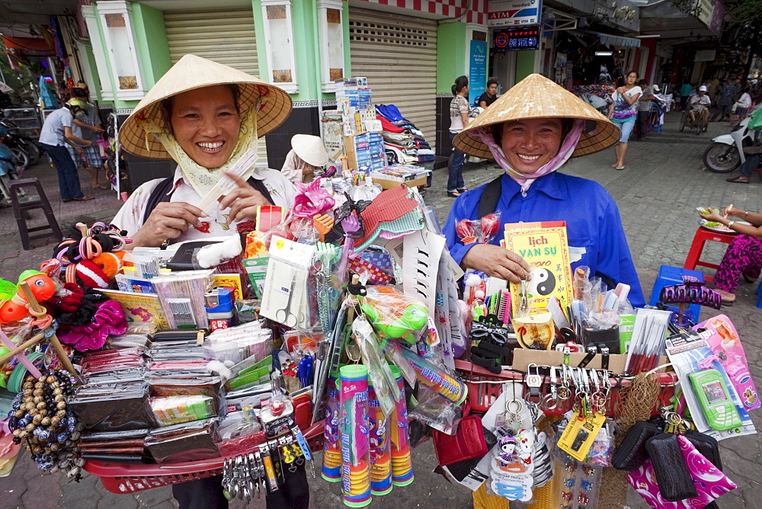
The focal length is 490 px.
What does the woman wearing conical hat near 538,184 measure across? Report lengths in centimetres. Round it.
approximately 52cm
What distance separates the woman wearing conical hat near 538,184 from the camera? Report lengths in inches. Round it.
approximately 53in
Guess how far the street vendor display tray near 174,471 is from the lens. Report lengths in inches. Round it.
approximately 34in
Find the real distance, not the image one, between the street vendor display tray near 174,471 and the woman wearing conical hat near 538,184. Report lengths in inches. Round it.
approximately 43in
